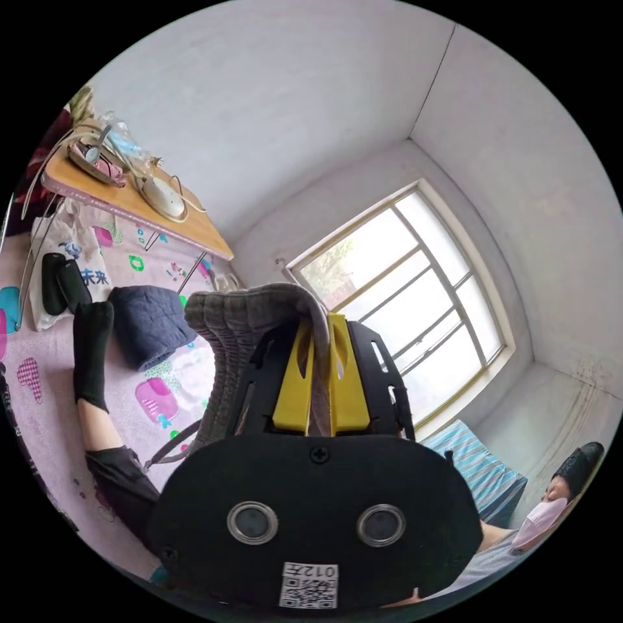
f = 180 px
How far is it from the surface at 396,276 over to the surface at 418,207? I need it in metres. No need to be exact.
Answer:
0.8
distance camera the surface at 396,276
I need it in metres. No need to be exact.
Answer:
1.6
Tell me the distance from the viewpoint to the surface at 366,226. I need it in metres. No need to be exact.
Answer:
1.5
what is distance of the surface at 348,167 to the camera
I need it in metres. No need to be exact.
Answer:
1.3
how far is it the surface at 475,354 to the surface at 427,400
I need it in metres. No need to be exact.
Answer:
0.8
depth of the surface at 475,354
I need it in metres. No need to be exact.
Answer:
1.6
